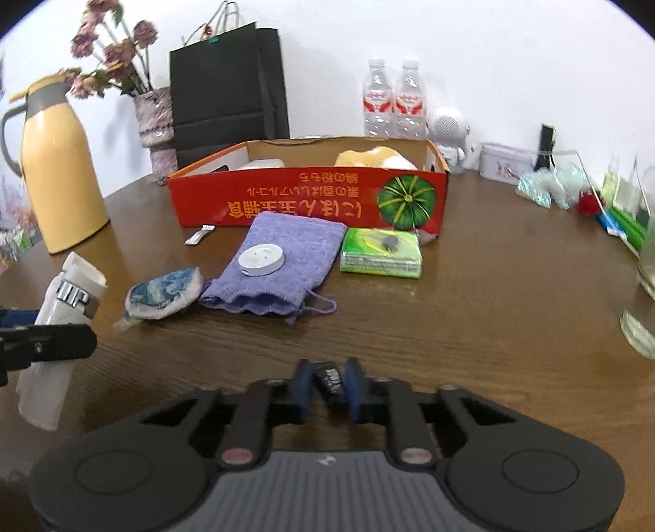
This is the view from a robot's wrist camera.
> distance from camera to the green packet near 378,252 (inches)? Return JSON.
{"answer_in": 9.4}
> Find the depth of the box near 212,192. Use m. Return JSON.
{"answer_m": 0.316}
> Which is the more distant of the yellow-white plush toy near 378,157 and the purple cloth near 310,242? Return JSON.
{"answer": "yellow-white plush toy"}
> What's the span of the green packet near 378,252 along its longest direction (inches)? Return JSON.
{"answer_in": 2.5}
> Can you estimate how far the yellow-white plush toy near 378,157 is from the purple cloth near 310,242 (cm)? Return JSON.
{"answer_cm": 20.6}
